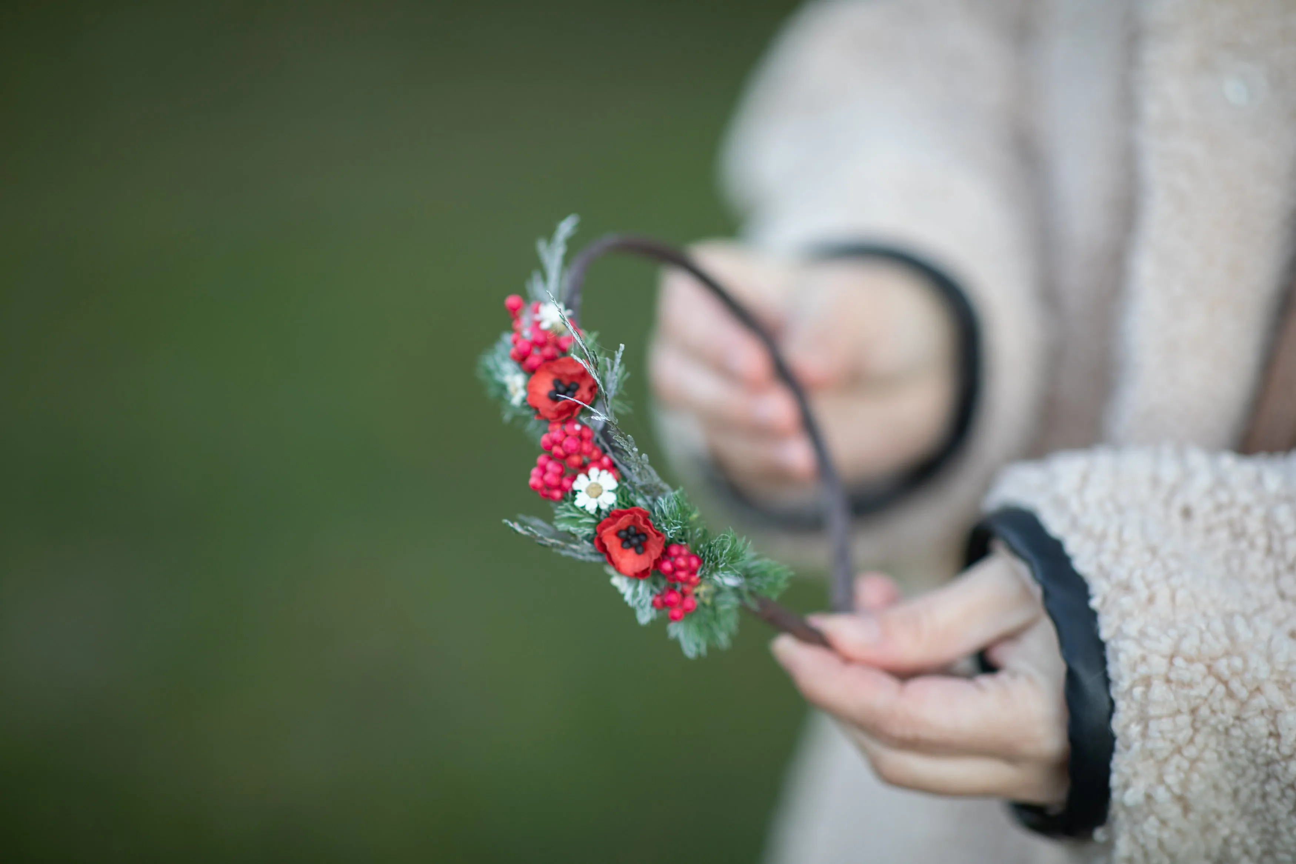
- For this image, determine the depth of the flower crown headband. Answer in a sentence.
- The estimated depth of the flower crown headband from the camera is 267 mm.
- Which one's further back, pixel x=1094, y=742 or pixel x=1272, y=88? Answer in a sentence.
- Depth comparison of pixel x=1094, y=742 and pixel x=1272, y=88: the farther is pixel x=1272, y=88.
- Is it the case that the sweater cuff at x=1078, y=671 lies farther from the camera than pixel x=1281, y=425?
- Nope.
- Check whether the distance from the camera to pixel x=1196, y=483 is below 100 mm.
- Nope.
- If I drew a straight line from the flower crown headband at x=621, y=477 to the sweater cuff at x=1078, y=671, how long would it be? Answer in a sentence.
- The distance from the flower crown headband at x=621, y=477 to the sweater cuff at x=1078, y=671 is 144 mm.
